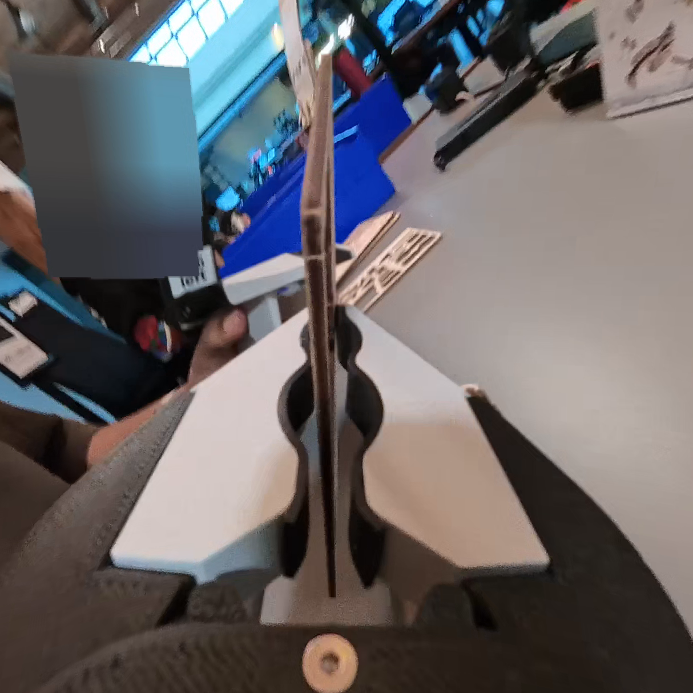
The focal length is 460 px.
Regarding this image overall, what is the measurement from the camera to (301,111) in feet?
4.488

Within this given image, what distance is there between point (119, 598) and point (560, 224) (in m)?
0.326

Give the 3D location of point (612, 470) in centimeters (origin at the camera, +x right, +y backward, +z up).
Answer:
(9.7, -17.2, -4.5)

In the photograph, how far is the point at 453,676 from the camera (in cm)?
4.9

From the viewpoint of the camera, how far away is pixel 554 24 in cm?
70.3

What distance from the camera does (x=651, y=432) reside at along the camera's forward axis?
0.171 metres

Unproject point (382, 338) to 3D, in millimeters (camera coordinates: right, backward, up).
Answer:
(8, -114, 2)

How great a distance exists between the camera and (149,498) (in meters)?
0.072

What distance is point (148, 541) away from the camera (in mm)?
65

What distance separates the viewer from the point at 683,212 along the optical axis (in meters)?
0.239

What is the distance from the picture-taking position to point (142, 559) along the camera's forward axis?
0.063m

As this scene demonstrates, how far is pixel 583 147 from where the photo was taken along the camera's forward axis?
1.193 feet

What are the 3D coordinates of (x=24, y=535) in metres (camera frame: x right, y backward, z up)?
(-0.208, -0.289, -0.122)
